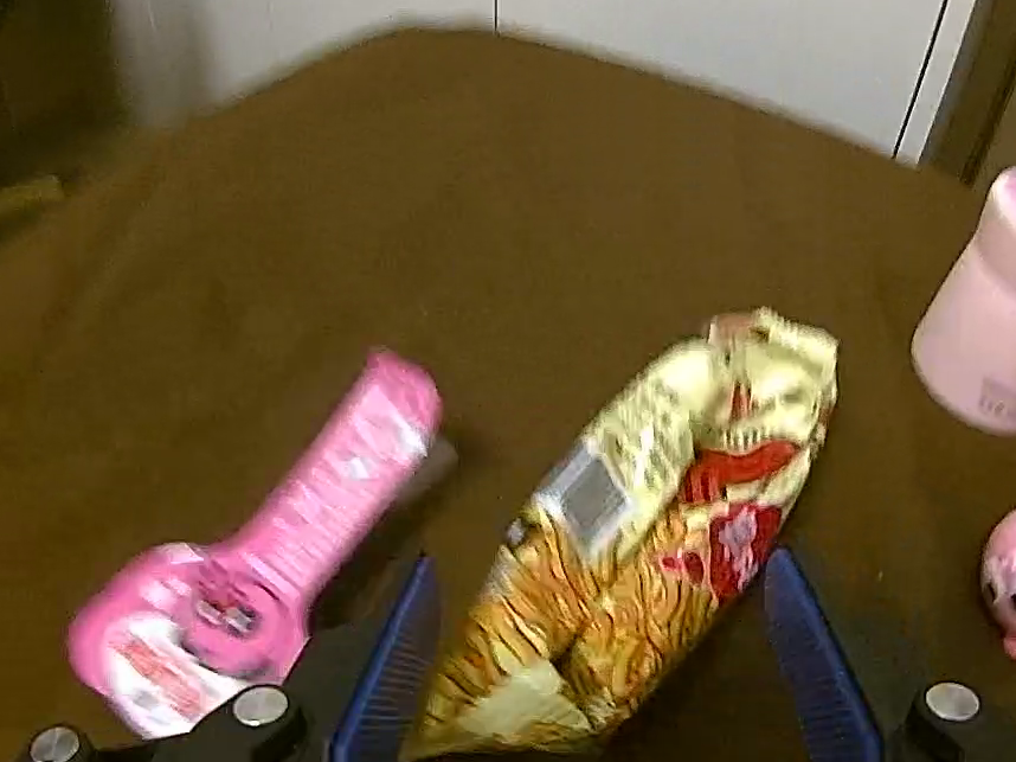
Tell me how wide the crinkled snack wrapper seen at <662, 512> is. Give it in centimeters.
4.3
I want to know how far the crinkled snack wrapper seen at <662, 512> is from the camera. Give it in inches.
5.6
